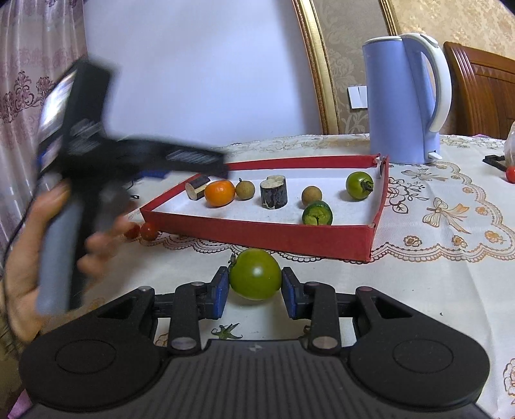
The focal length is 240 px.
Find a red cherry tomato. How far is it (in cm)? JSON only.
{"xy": [149, 233], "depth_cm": 30.4}
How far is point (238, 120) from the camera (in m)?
1.048
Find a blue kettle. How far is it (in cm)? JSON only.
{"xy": [406, 118], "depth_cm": 32.0}
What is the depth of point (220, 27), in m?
0.848
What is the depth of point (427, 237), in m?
0.184
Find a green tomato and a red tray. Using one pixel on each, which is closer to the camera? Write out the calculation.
Green tomato: at (254, 272), depth ≈ 12.9 cm
Red tray: at (338, 242), depth ≈ 18.6 cm
Comparison: 12.9 < 18.6
Answer: green tomato
